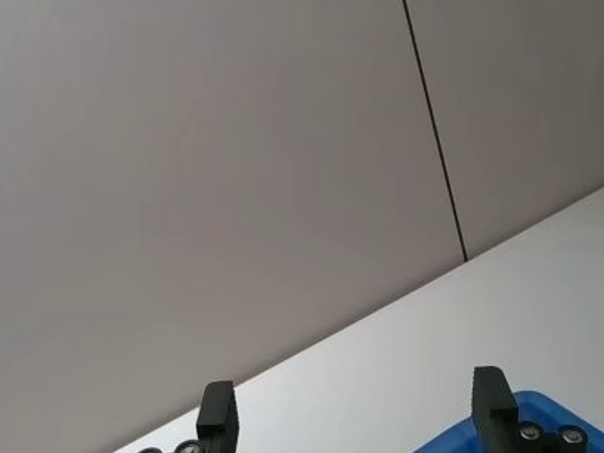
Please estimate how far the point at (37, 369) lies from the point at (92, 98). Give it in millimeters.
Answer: Approximately 218 millimeters.
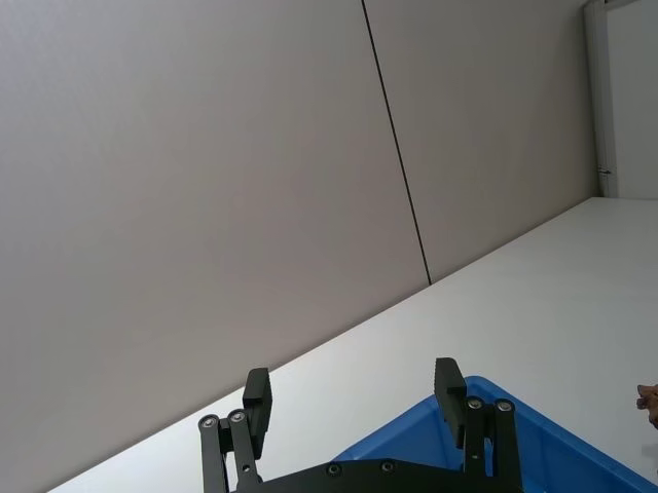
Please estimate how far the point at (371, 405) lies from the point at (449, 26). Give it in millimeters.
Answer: Approximately 539 millimeters.
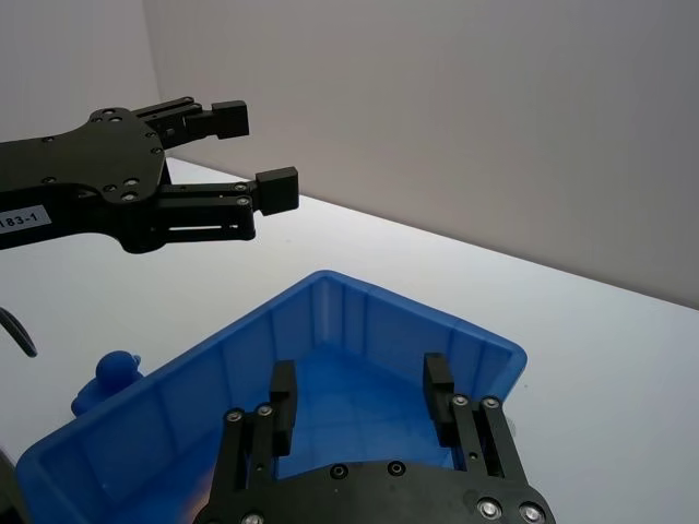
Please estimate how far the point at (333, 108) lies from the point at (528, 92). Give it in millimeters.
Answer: Approximately 260 millimeters.
